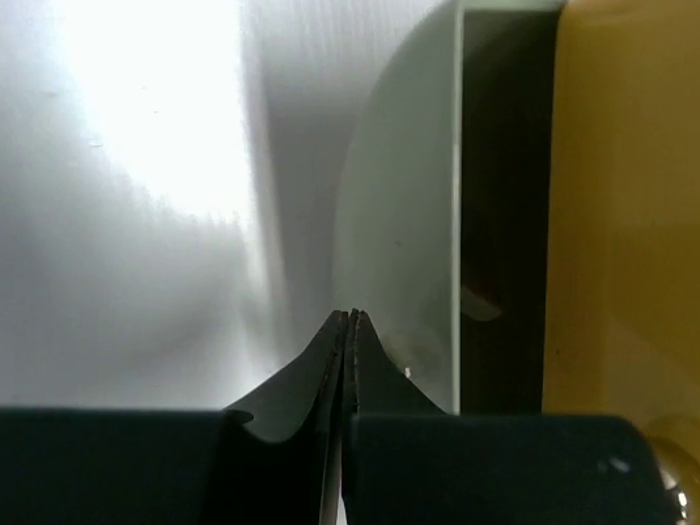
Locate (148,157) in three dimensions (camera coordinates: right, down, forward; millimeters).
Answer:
(-67, -35, 174)

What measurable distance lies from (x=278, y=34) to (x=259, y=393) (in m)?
0.141

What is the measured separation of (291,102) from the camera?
192 mm

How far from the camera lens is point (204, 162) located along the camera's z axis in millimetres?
182

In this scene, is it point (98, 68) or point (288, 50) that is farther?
point (288, 50)

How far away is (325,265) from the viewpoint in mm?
215

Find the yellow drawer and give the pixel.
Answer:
[658,180]

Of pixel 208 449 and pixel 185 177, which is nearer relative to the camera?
pixel 208 449

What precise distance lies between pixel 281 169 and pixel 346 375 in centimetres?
11.6

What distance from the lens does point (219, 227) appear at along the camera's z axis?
0.624 feet

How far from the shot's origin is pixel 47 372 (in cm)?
17.5

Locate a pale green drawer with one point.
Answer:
[403,233]

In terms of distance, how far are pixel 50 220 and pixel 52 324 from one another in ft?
0.113

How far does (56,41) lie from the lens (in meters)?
0.154

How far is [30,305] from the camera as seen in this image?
167mm

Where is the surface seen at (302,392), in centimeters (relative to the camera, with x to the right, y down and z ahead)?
(-0.8, 2.2, 8.7)

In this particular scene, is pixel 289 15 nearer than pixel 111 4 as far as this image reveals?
No

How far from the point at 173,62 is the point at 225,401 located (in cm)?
12.8

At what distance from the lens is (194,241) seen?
0.187 m
